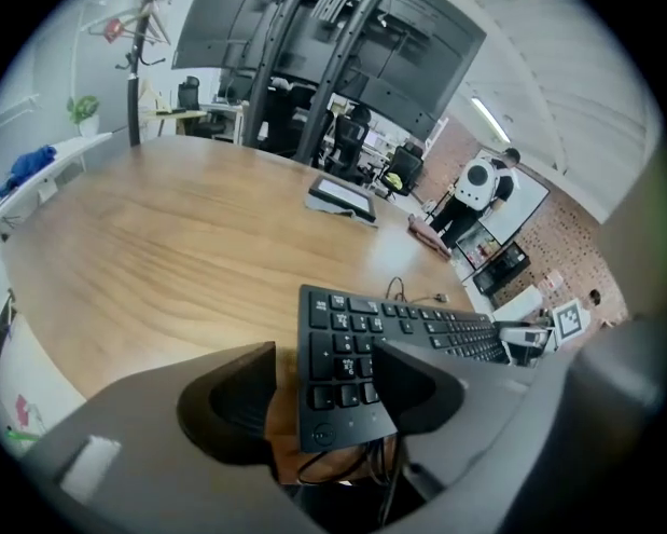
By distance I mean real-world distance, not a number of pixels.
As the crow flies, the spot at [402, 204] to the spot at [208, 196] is 3.579 metres.
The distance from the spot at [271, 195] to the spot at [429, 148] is 3.468 metres.
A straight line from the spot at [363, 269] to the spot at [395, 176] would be 2.643 metres long.
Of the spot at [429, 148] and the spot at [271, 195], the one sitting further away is the spot at [429, 148].
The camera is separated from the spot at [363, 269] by 0.232 metres.
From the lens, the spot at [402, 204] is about 3.147 metres away.
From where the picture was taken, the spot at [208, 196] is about 0.197 metres away.
